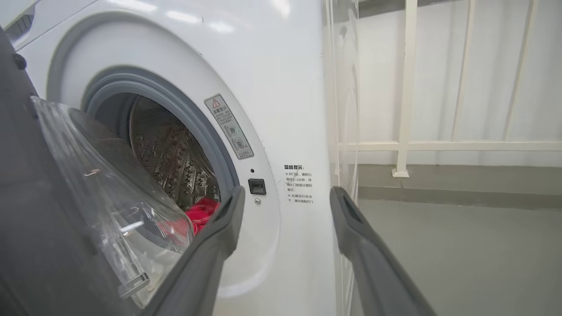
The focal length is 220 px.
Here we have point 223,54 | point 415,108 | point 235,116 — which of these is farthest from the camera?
point 415,108

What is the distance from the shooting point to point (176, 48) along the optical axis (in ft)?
0.777

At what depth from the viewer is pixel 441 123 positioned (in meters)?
0.931

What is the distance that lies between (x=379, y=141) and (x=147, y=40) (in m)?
0.983

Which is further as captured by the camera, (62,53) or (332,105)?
(62,53)

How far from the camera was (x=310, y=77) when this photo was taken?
0.187 metres

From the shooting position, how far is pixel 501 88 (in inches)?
31.92

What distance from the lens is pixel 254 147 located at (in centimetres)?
25.6

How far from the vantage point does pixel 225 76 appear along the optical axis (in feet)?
0.705

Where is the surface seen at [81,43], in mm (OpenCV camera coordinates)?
(-276, -158, 287)

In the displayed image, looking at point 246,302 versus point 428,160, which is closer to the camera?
point 246,302

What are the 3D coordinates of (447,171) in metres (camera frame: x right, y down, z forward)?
(0.771, 0.069, 0.977)

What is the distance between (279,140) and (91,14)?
27.7cm

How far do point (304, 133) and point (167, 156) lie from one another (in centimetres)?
52.6

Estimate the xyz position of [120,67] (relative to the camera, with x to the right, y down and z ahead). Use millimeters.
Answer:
(-213, -119, 281)

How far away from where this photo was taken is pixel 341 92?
0.794 ft

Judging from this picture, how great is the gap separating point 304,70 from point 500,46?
3.453ft

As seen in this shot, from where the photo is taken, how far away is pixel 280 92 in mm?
202

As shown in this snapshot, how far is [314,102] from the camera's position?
0.194 m

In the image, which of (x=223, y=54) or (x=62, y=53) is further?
(x=62, y=53)

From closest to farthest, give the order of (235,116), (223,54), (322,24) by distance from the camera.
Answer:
(322,24) → (223,54) → (235,116)

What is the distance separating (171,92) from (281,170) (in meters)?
0.170

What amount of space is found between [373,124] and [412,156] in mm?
270
